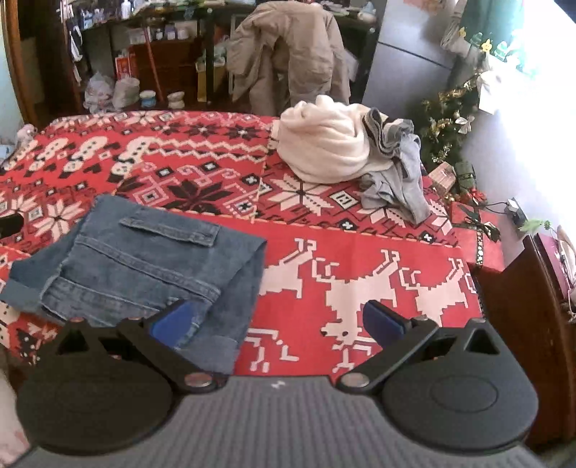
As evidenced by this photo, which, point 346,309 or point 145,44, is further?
point 145,44

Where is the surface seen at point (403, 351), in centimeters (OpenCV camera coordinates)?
(3.6, 3.3, 6.5)

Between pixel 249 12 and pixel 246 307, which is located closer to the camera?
pixel 246 307

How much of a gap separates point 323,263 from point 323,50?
36.14 inches

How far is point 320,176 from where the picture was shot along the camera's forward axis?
0.391 meters

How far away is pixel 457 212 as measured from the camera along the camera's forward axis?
86.0 centimetres

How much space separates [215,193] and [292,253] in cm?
14.5

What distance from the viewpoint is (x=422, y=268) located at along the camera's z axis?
0.314 m

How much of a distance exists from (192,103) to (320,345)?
1866 mm

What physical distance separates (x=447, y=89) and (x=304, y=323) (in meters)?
1.682

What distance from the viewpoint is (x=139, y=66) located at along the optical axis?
1461mm

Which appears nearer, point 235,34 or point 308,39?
point 308,39

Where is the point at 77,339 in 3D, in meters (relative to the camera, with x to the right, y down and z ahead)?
(-0.064, 0.033, 0.064)

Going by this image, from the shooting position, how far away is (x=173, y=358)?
63mm

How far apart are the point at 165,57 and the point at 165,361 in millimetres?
1982

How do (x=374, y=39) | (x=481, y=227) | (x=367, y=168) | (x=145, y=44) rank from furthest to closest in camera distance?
(x=145, y=44) > (x=374, y=39) > (x=481, y=227) > (x=367, y=168)

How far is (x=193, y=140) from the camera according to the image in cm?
46.3

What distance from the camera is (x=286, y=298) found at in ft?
0.905

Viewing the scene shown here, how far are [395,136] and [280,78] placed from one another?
0.948m

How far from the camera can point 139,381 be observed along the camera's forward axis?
5.1 centimetres

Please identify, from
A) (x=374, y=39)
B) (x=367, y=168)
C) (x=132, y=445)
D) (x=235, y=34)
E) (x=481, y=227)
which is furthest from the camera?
(x=374, y=39)

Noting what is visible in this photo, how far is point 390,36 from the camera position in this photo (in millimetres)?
1067

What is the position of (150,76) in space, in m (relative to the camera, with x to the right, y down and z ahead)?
(-0.908, -1.152, 1.509)
